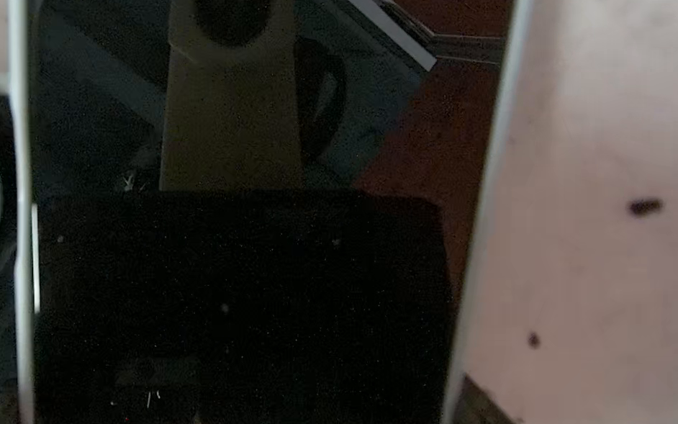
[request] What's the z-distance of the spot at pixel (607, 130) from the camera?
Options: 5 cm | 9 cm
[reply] 9 cm
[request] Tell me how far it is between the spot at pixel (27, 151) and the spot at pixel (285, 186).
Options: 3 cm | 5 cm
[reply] 5 cm
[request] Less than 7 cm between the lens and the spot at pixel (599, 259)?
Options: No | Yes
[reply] No
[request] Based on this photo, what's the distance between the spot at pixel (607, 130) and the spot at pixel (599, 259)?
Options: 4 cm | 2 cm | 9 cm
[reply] 2 cm
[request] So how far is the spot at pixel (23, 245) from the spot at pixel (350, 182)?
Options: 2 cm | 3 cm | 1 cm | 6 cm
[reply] 6 cm
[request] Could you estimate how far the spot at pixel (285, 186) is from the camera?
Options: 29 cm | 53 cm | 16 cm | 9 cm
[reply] 9 cm
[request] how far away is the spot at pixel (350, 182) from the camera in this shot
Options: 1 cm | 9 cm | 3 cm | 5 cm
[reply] 9 cm
